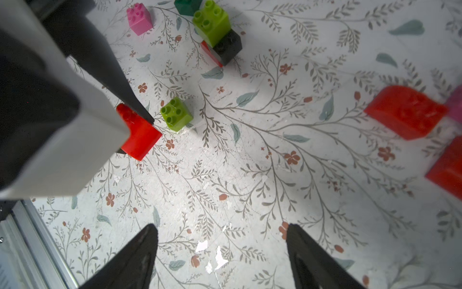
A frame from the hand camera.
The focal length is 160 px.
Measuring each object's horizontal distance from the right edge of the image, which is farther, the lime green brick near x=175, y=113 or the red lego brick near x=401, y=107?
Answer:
The lime green brick
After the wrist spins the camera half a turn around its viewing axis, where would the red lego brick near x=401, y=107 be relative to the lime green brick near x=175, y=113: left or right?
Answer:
Left
